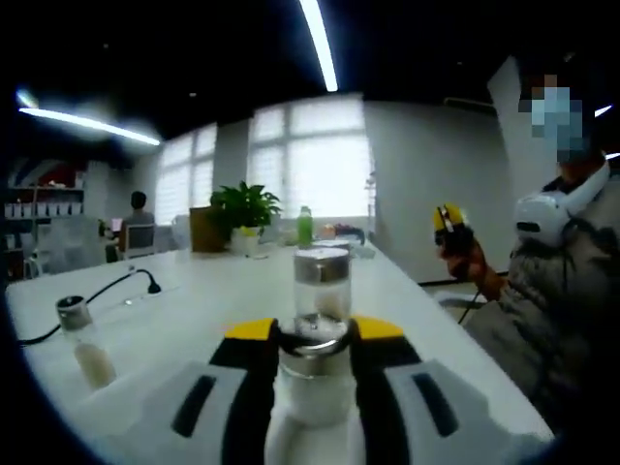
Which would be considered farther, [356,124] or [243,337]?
[356,124]

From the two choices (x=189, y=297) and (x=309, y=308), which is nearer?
(x=309, y=308)

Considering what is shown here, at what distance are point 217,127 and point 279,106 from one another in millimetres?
1153

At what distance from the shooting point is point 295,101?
2565mm

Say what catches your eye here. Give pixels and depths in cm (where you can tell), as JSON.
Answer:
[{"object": "small shaker", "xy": [82, 342]}, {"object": "white table", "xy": [194, 320], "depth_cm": 26.1}, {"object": "person", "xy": [562, 292]}, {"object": "green bottle", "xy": [305, 226], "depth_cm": 85.4}, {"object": "potted plant", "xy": [241, 208], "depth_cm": 96.5}, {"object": "seasoning bottle", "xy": [313, 377]}]

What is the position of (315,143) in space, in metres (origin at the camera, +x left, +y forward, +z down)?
(0.000, 2.554, -1.155)

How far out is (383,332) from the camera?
0.091 m

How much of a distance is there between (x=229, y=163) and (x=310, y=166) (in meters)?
1.306

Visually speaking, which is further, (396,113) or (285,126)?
(285,126)

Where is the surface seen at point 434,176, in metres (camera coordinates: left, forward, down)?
(-1.532, 2.221, -0.683)

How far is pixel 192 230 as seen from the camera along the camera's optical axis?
0.967 metres

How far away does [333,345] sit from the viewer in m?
0.102

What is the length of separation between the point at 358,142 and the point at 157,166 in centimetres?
397.5

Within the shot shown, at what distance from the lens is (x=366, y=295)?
1.248 feet

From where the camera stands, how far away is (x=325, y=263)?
0.176 metres

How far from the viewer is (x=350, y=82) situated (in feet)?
7.853

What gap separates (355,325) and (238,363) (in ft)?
0.224

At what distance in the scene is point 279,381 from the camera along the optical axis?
0.505 feet
